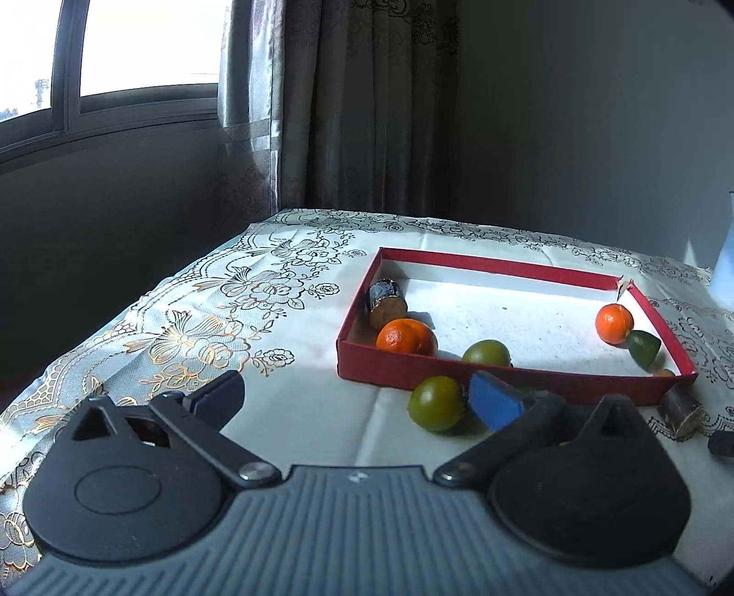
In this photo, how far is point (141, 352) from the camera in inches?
9.55

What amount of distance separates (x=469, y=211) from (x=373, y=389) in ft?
3.86

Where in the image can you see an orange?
(406,337)

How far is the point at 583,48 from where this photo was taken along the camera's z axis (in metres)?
0.78

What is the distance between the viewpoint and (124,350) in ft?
0.82

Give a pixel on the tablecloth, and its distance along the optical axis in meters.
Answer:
(257, 321), 0.299 meters

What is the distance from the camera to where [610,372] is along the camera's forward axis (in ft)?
0.76

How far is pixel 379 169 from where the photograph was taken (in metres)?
0.87

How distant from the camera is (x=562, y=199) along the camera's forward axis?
1039mm

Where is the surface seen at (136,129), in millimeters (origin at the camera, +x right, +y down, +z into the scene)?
(-456, -336, 541)

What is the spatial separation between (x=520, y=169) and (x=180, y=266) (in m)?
1.14

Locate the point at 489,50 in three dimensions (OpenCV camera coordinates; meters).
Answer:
(0.499, -0.909, 0.979)

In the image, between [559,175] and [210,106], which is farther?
[559,175]

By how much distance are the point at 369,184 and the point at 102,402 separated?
0.84 m

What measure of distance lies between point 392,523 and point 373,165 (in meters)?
0.88

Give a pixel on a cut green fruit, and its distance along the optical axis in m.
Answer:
(643,347), 0.227 m

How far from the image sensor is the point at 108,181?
53.0cm

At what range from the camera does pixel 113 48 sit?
1.438ft

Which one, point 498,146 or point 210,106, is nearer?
point 210,106

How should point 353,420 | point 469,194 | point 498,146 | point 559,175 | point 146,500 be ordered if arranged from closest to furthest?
point 146,500 < point 353,420 < point 559,175 < point 498,146 < point 469,194
